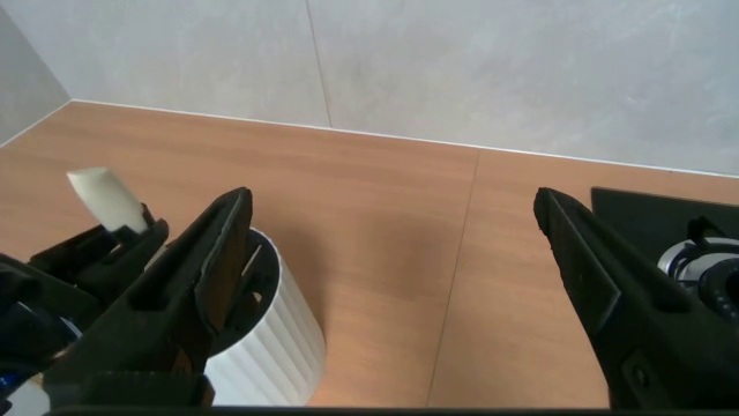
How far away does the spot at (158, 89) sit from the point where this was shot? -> 922 millimeters
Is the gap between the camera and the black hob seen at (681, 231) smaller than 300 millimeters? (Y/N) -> N
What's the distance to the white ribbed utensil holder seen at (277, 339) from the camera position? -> 342 millimeters
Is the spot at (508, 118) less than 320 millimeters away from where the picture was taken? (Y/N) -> N
